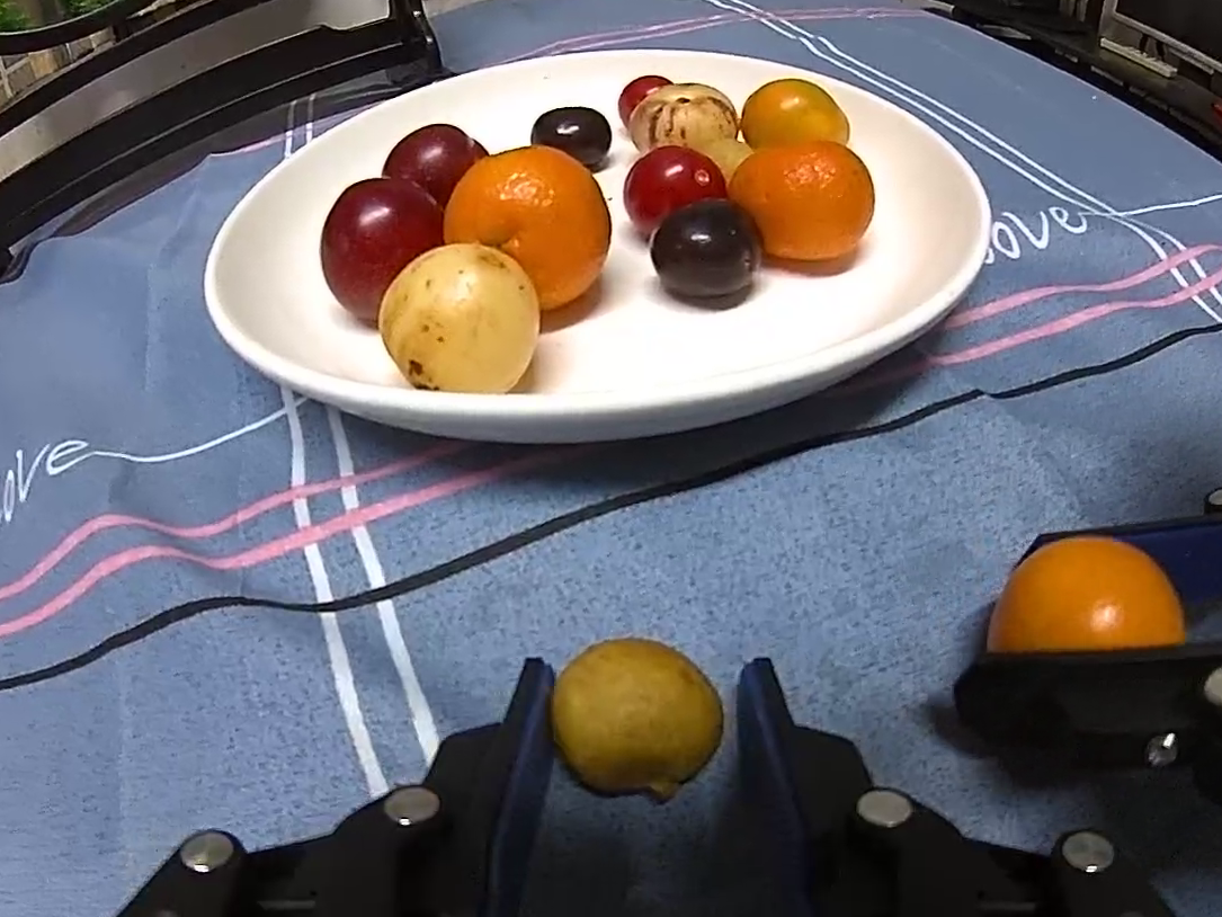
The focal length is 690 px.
To get to the small yellow fruit seen at column 636, row 729 in this view, which way must the orange seen at column 1085, row 597 slide, left or right?
Answer:
Left
Quick check: is the small yellow fruit seen at column 636, row 729 too wide for fingers that open to 1.3 centimetres?
Answer:
Yes
